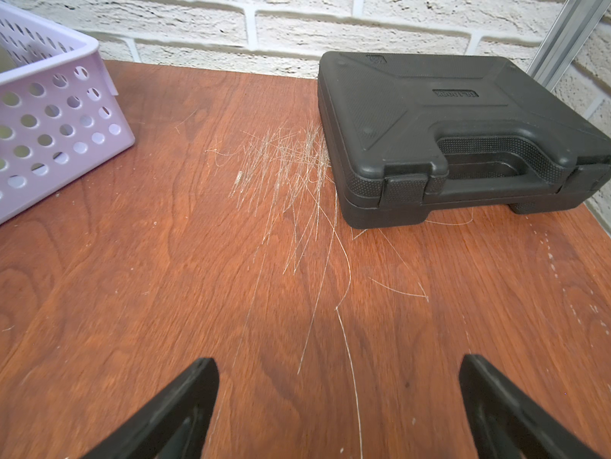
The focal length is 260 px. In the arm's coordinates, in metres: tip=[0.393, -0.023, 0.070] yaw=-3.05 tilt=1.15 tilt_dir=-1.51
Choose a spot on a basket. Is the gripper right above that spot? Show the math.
Basket: at (58, 128)
Going straight down, the gripper lands at: (334, 398)
Gap right in the image ≈ -0.213 m
Gap up in the image ≈ 0.149 m
Image right, in the arm's axes = (cos(yaw), sin(yaw)) = (cos(-3.05), sin(-3.05)) = (-0.996, -0.091)
Image up, in the arm's axes = (-sin(yaw), cos(yaw)) = (0.091, -0.996)
Move = gap right × image right + gap up × image up = -0.213 × (-0.996, -0.091) + 0.149 × (0.091, -0.996) = (0.226, -0.129) m
New position = tip + move = (0.393, -0.023) + (0.226, -0.129) = (0.619, -0.152) m
Distance to move = √(0.226² + (-0.129)²) = 0.260 m
Lined up (within 0.02 m)? 0.260 ≥ 0.02, so no
